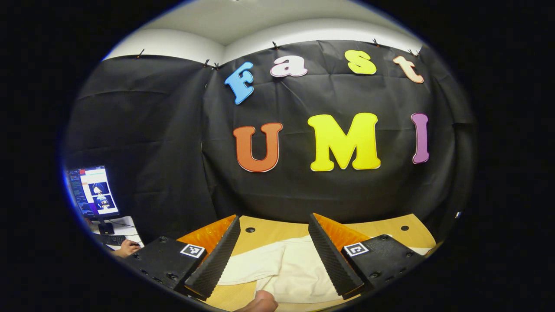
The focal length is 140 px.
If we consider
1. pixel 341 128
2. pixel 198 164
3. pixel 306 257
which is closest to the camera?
pixel 306 257

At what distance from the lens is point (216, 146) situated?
0.802 meters

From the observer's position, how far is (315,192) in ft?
2.088

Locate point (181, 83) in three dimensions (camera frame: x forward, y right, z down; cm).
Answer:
(66.5, -67.8, -61.1)

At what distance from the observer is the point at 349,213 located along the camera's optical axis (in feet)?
1.919

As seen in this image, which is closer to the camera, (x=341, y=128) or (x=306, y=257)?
(x=306, y=257)

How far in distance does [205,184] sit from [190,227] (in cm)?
40.1

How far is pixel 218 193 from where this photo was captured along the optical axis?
0.863 meters

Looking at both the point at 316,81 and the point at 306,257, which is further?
the point at 316,81

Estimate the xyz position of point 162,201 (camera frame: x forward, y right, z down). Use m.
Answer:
(0.629, -0.743, 0.310)

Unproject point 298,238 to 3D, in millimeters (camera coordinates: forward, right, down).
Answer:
(526, 98, 401)

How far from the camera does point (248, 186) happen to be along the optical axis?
771 millimetres

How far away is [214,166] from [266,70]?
774mm

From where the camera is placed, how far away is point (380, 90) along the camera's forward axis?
490 millimetres

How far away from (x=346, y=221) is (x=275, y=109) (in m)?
0.771

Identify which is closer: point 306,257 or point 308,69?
point 306,257

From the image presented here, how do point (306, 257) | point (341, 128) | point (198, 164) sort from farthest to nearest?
point (198, 164), point (341, 128), point (306, 257)

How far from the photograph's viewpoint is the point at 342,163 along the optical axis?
577 millimetres

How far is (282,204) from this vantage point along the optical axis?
2.310 feet

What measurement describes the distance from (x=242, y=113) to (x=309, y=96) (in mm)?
407

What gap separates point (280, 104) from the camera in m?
0.686

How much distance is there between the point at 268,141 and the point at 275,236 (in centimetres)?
54.4

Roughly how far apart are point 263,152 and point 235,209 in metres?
0.494
